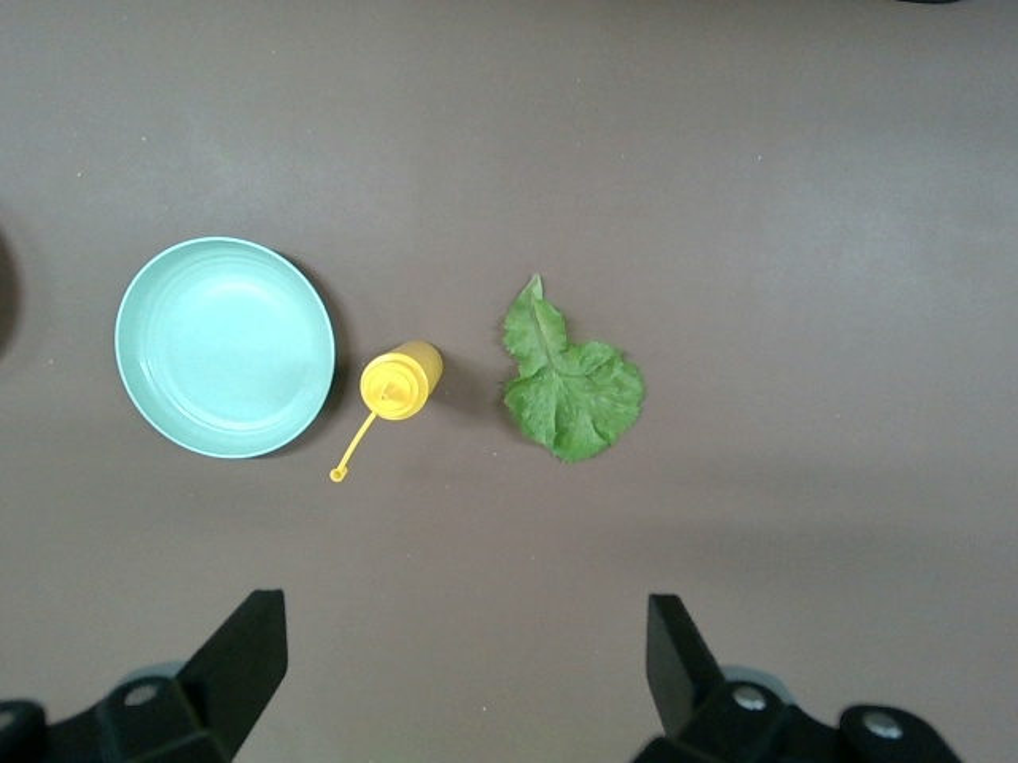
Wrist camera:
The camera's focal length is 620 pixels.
**The mint-green plate is how far from the camera? In inches, please. Just the number.**
22.3

**The yellow squeeze bottle is how far from the camera? In inches, please. Just the number.**
16.6

**The green lettuce leaf is how far from the camera? In inches, please. Just the number.**
22.1

